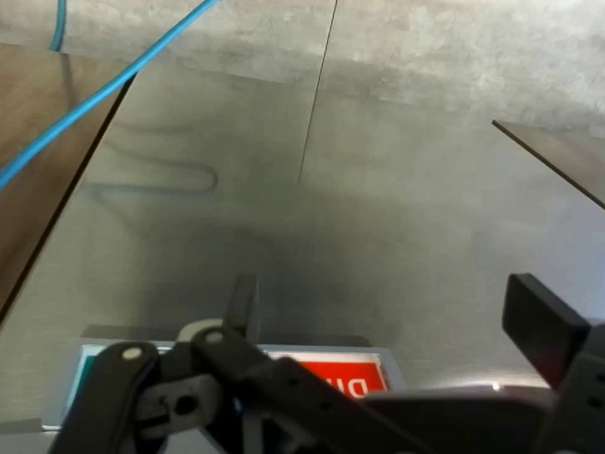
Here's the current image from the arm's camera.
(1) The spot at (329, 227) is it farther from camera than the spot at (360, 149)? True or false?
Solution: False
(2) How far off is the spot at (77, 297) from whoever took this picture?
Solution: 265mm
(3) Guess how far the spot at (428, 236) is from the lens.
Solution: 415mm
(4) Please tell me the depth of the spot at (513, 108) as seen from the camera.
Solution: 935mm
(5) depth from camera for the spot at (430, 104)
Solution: 900mm
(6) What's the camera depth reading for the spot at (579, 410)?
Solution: 81mm
